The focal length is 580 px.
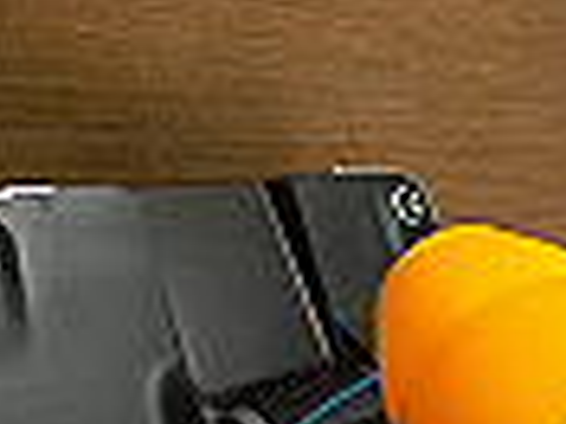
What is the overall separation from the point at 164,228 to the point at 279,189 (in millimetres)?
153

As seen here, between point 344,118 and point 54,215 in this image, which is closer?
point 54,215

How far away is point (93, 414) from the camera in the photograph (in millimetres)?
498

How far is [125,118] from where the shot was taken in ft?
2.779

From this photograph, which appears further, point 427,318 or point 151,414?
point 151,414

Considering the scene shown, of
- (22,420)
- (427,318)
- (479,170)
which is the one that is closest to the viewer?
(427,318)

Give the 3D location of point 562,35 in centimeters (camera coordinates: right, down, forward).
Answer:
(71.4, -45.2, 146.1)

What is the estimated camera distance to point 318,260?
26.82 inches

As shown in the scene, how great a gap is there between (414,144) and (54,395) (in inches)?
31.06

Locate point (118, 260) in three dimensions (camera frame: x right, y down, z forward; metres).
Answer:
(-0.155, 0.046, 0.559)

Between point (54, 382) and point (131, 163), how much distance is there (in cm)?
38.7

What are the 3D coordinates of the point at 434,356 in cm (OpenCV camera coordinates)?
(4.2, 4.0, 15.9)

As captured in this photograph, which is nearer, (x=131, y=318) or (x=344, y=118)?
(x=131, y=318)

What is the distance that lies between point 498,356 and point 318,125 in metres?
0.870

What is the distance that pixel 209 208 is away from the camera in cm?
69.2

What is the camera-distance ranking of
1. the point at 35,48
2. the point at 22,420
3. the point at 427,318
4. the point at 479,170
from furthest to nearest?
the point at 479,170, the point at 35,48, the point at 22,420, the point at 427,318

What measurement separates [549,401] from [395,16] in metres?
1.127

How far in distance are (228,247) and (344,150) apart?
402 millimetres

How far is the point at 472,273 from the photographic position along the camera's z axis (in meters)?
0.173

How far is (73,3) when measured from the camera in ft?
2.871

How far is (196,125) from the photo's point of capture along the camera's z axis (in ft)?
2.905

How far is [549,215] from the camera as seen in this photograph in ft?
4.049

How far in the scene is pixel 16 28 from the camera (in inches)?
32.97
